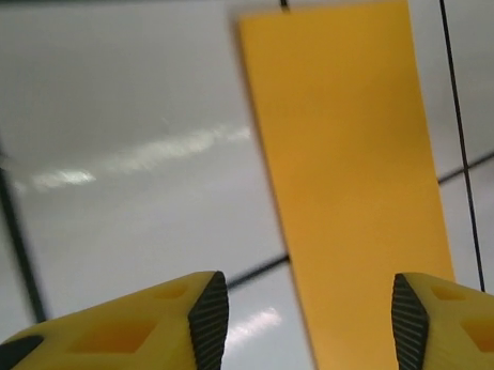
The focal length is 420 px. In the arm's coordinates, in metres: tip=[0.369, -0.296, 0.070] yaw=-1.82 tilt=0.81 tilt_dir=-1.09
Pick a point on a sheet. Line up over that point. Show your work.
Sheet: pixel (348, 198)
Where the gripper would land: (200, 247)
Error right in the image ≈ 0.065 m
Error up in the image ≈ 0.012 m
Image right, in the arm's axes = (cos(yaw), sin(yaw)) = (cos(-1.82), sin(-1.82)) = (-0.247, -0.969)
Image up, in the arm's axes = (-sin(yaw), cos(yaw)) = (0.969, -0.247)
Move = error right × image right + error up × image up = 0.065 × (-0.247, -0.969) + 0.012 × (0.969, -0.247) = (-0.004, -0.066) m
New position = tip + move = (0.369, -0.296) + (-0.004, -0.066) = (0.365, -0.362) m
Distance to move = √((-0.004)² + (-0.066)²) = 0.066 m
Already lined up (within 0.02 m)? 0.066 ≥ 0.02, so no
